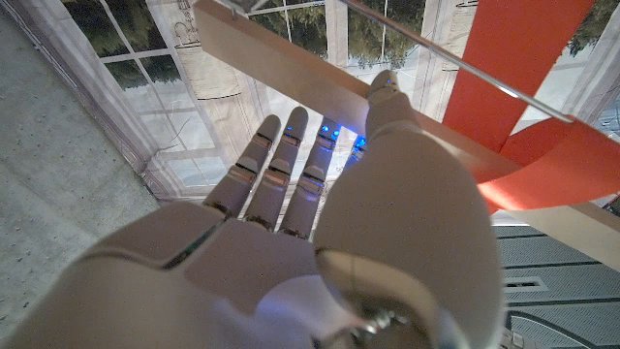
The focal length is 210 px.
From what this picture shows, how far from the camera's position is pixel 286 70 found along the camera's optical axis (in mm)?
137

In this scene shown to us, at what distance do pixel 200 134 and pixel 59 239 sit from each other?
1.329 feet

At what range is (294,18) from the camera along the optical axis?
42.7 cm

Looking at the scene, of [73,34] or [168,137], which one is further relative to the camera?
[168,137]

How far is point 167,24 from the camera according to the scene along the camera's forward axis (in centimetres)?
43.8

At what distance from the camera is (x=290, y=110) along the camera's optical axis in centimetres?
54.7

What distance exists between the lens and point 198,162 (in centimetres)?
66.8

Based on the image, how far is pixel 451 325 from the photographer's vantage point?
0.128ft

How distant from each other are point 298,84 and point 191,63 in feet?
1.55

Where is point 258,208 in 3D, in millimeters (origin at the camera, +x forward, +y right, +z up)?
(113, -29, -13)

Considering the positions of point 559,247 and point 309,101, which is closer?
point 309,101

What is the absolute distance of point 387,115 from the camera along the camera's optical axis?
93 mm

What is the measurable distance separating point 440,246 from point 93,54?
0.72m

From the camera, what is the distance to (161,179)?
719mm

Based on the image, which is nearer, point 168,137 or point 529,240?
point 168,137

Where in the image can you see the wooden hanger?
(290, 67)

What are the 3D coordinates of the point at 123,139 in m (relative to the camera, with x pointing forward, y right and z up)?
(0.621, -0.549, 0.115)

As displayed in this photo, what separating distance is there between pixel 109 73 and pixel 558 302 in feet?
7.15
